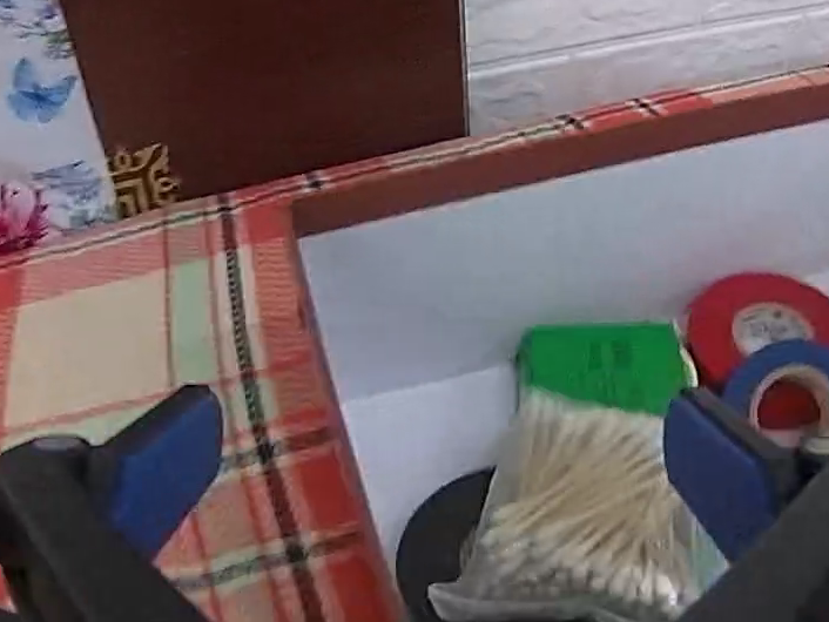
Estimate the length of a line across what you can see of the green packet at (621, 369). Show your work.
Physical span ≈ 6.2 cm
Edges: (516, 369), (689, 369)
Span in pixels = 689 − 516 = 173 px
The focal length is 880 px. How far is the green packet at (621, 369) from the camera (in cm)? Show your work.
Distance from the camera = focal length × physical span ÷ span in pixels = 880 × 6.2 ÷ 173 = 31.5 cm
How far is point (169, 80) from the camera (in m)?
0.404
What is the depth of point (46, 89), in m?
0.384
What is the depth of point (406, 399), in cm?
32.0
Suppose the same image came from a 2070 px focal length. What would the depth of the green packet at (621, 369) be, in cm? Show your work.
Distance from the camera = focal length × physical span ÷ span in pixels = 2070 × 6.2 ÷ 173 = 74.2 cm
